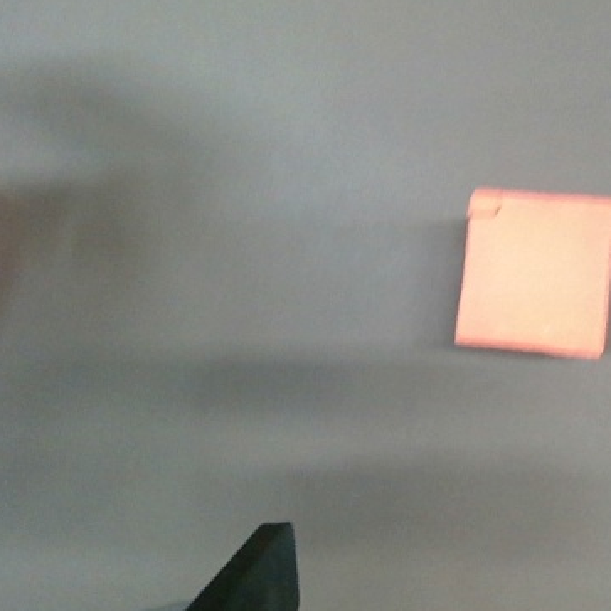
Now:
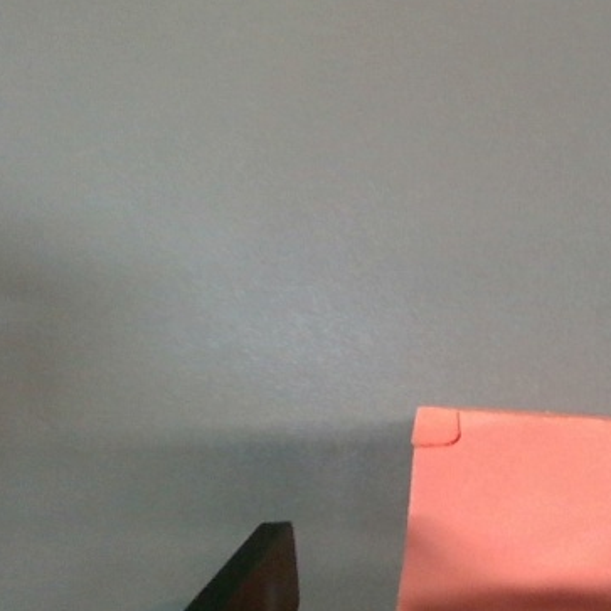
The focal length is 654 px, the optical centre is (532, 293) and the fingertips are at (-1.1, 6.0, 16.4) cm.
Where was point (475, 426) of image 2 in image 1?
[510, 202]
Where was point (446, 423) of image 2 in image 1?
[492, 199]
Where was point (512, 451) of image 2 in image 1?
[533, 221]
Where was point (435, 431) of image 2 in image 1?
[484, 205]
